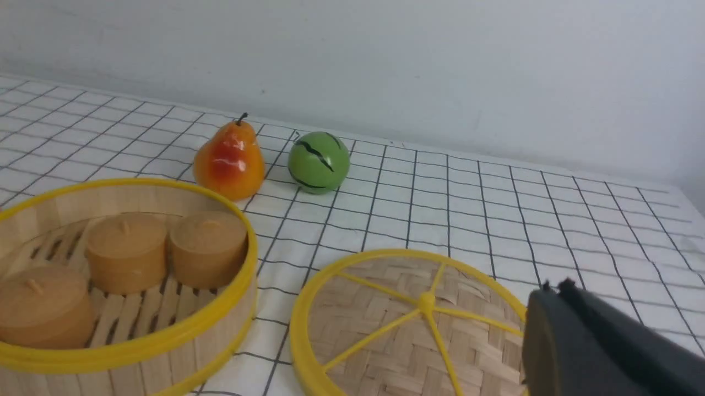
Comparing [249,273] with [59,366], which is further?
[249,273]

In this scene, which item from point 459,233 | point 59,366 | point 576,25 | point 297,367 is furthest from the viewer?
point 576,25

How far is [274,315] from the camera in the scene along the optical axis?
454 mm

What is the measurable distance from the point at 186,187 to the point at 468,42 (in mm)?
455

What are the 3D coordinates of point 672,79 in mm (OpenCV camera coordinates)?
(437, -181, 708)

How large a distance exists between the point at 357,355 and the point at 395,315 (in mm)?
49

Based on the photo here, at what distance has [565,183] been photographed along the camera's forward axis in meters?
0.739

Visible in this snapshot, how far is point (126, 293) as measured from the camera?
419mm

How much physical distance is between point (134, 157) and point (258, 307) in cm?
33.2

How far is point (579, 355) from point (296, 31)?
74.5cm

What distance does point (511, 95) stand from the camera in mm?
755

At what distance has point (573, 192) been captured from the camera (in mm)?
717

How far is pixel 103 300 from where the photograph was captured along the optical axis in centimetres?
41.2

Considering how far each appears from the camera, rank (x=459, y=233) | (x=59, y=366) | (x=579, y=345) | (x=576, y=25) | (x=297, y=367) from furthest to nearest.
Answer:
(x=576, y=25)
(x=459, y=233)
(x=297, y=367)
(x=59, y=366)
(x=579, y=345)

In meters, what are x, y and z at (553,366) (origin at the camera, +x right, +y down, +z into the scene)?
(0.032, 0.026, 0.083)

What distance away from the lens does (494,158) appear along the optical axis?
786 millimetres

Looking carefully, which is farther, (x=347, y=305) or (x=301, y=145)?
(x=301, y=145)

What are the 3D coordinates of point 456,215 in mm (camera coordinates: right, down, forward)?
(119, 10, 631)

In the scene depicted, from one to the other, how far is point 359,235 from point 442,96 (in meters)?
0.311

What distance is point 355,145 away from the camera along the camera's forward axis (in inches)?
30.37

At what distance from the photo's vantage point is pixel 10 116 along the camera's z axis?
0.725m

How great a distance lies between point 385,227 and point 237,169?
184 millimetres

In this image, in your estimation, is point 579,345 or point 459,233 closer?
point 579,345
